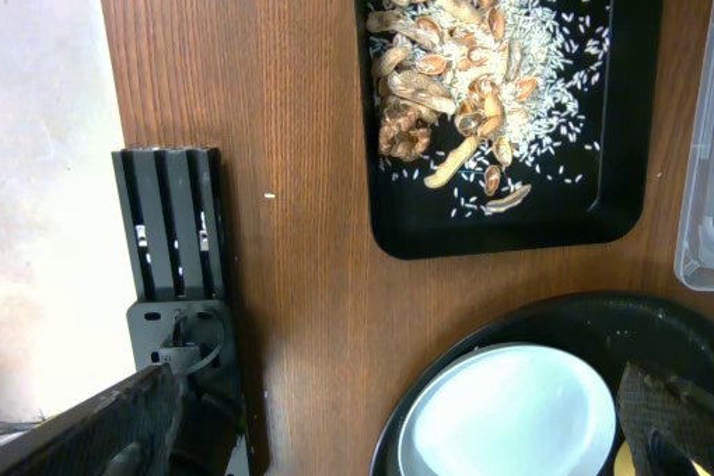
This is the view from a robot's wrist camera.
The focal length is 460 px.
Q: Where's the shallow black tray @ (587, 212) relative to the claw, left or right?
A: Right.
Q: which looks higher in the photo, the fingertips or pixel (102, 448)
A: The fingertips.
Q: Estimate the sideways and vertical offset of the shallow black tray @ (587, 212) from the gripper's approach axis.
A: Right: 14.2 cm; down: 7.1 cm.
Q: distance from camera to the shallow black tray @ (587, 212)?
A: 34.8 cm.
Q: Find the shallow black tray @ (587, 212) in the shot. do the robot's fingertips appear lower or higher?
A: Lower.
